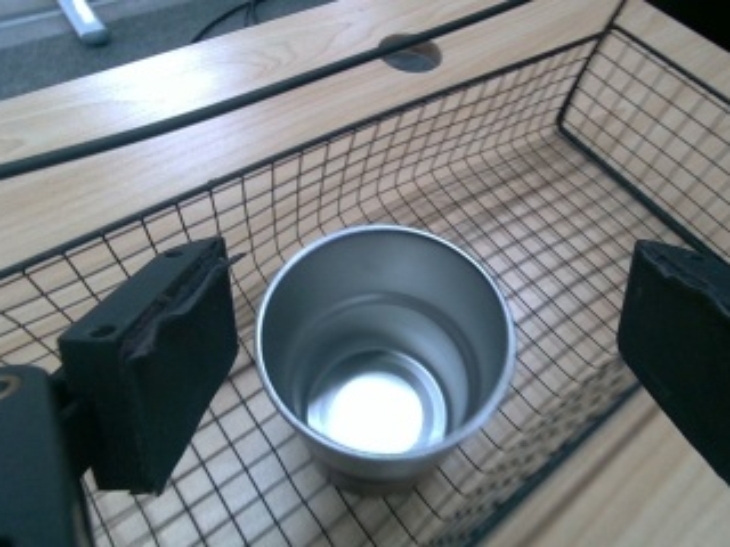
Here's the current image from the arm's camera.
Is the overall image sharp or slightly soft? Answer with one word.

Soft

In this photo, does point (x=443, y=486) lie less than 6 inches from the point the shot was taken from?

no

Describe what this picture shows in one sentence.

An empty metal cup sits in a black wire basket on a light wooden surface, with dark gripper fingers on either side.

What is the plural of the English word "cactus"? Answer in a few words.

Cacti or cactuses

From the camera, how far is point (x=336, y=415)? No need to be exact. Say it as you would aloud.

eight inches

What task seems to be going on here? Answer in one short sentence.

The gripper seems to be picking up or placing a metal cup in a wire basket.

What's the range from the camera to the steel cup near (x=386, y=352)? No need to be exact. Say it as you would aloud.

eight inches

